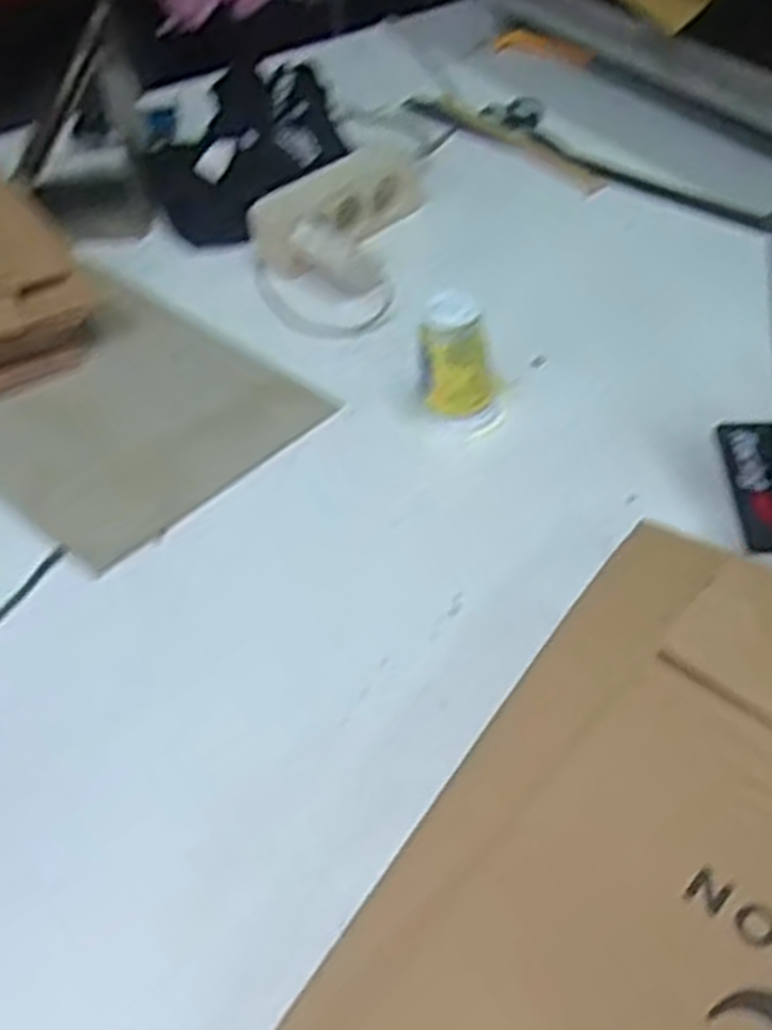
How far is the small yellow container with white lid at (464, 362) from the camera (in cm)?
70.3
